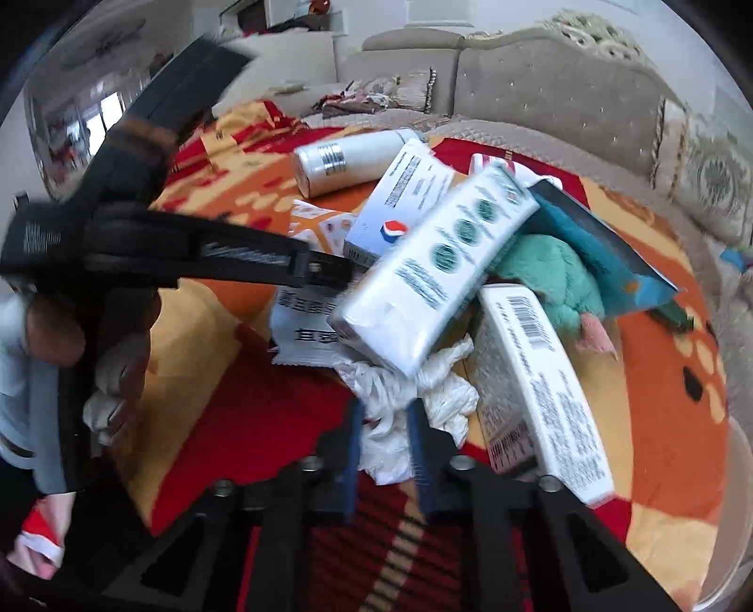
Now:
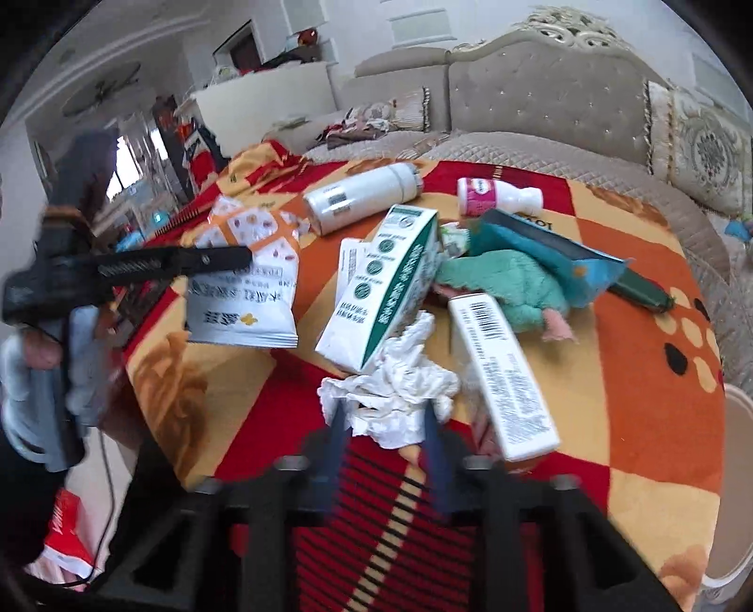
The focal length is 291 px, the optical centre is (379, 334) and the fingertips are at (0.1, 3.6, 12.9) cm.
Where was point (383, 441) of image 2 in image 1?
[381, 474]
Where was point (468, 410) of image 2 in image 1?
[487, 433]
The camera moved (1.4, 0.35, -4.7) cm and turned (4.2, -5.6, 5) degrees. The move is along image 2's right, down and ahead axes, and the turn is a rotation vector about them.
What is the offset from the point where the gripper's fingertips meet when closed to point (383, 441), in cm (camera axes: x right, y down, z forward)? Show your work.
Match in image 1: (381, 474)
Lens distortion: small
Without the rotation = (381, 474) rotated by (-4.2, 5.6, -5) degrees = (424, 500)
Disparity in y = 500 - 441 = 59 px
Pixels from centre = 500 - 334 = 166 px
Depth = (focal length * move down - pixels from centre * move ahead) / disparity = (291 * 0.35 - 166 * (-4.7)) / 59 = (101.85 - (-780.2)) / 59 = 882.05 / 59 = 14.9 cm
Right of the camera ≈ 0.2 cm
Down from the camera ≈ 5.8 cm
From the fingertips = (right, down, depth) - fingertips = (0.2, 5.8, 14.9) - (0.1, 3.6, 12.9) = (0.1, 2.2, 2.0) cm
Between the fingers? no
